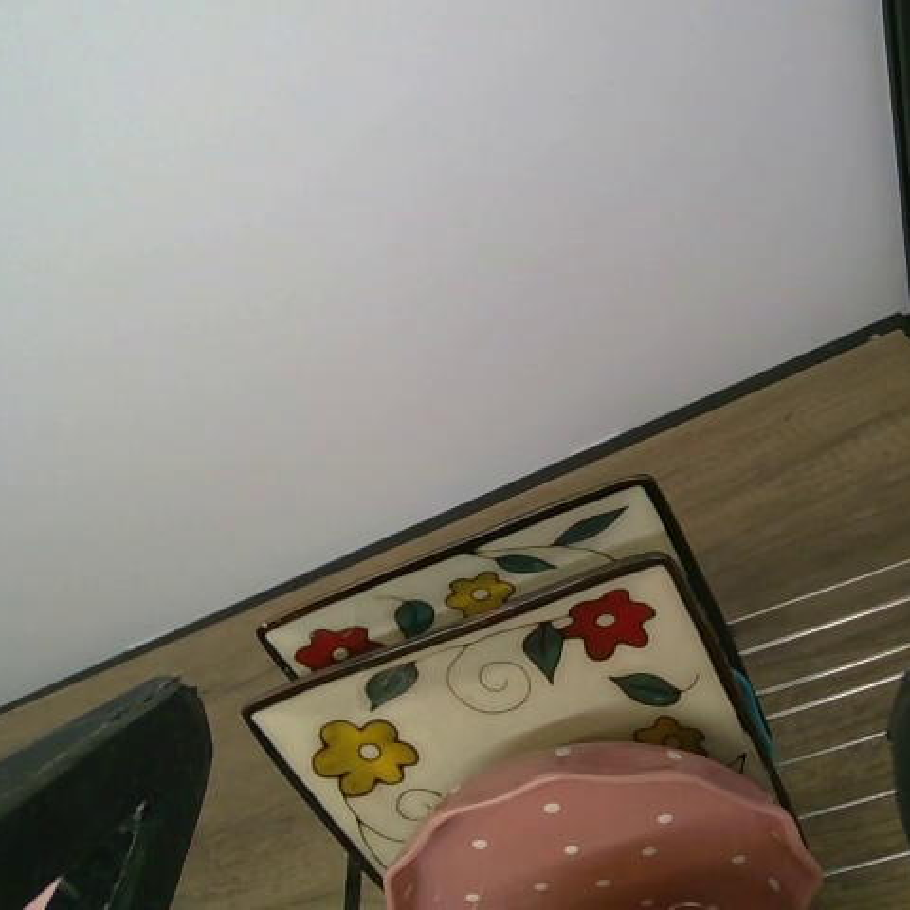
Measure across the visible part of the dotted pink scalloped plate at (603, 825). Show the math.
Actual span ≈ 15.2 cm
Edge pixels: (421, 826), (795, 826)
Span in pixels = 795 − 421 = 374 px
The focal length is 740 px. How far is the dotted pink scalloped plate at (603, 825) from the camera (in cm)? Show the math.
Distance = focal length × actual span / span in pixels = 740 × 15.2 / 374 = 30.1 cm
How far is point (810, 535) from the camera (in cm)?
53.3
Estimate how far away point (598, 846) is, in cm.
32.7
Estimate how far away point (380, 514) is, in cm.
73.7
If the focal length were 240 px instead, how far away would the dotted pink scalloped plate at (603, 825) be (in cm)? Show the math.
Distance = focal length × actual span / span in pixels = 240 × 15.2 / 374 = 9.8 cm
